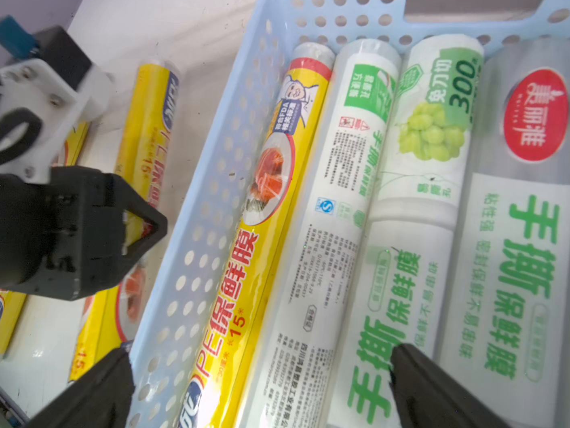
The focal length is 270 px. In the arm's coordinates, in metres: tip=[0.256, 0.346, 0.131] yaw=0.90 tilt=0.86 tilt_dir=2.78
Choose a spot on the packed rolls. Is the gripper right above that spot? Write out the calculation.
Packed rolls: at (360, 220)
Where the gripper would land: (300, 342)
Error right in the picture: about 0.039 m
Error up in the picture: about 0.065 m
Picture right, in the arm's axes = (cos(yaw), sin(yaw)) = (cos(0.90), sin(0.90)) = (0.622, 0.783)
Picture up, in the arm's axes = (-sin(yaw), cos(yaw)) = (-0.783, 0.622)
Move = error right * picture right + error up * picture up = 0.039 * (0.622, 0.783) + 0.065 * (-0.783, 0.622) = (-0.027, 0.071) m
New position = tip + move = (0.256, 0.346) + (-0.027, 0.071) = (0.229, 0.417) m
Length of the move = sqrt((-0.027)^2 + 0.071^2) = 0.076 m
Lined up (within 0.02 m)? 0.076 >= 0.02, so no
